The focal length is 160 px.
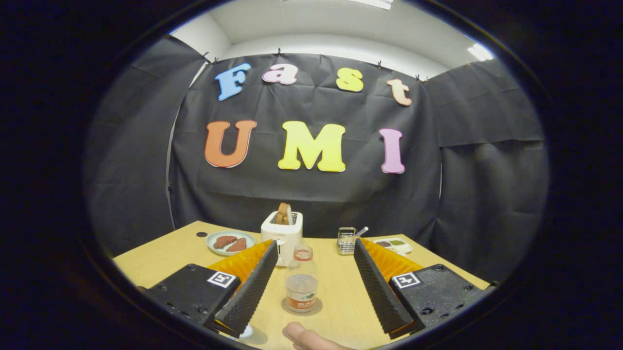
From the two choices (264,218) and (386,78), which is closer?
(264,218)

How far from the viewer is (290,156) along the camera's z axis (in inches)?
31.20

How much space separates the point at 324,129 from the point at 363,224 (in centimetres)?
62.6

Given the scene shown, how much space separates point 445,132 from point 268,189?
1233mm

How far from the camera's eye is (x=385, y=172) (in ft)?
2.691

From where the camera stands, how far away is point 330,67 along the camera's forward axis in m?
0.852

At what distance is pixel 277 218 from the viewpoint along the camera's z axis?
1.591 ft

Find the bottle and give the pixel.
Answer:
(302, 284)

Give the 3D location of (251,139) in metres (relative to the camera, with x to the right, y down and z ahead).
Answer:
(-0.342, -0.256, 0.785)

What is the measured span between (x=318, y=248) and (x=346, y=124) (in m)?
0.736

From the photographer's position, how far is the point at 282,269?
1.353 feet

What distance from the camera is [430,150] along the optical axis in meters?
0.856

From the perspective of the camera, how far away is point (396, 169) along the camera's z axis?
82.8 cm

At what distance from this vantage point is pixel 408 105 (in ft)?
2.875

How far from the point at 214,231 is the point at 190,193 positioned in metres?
0.365

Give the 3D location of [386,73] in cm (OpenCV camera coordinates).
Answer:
(56.6, -98.4, 88.7)

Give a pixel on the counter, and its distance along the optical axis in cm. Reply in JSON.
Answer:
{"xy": [336, 291], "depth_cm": 31.2}

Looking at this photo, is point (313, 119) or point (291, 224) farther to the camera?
point (313, 119)
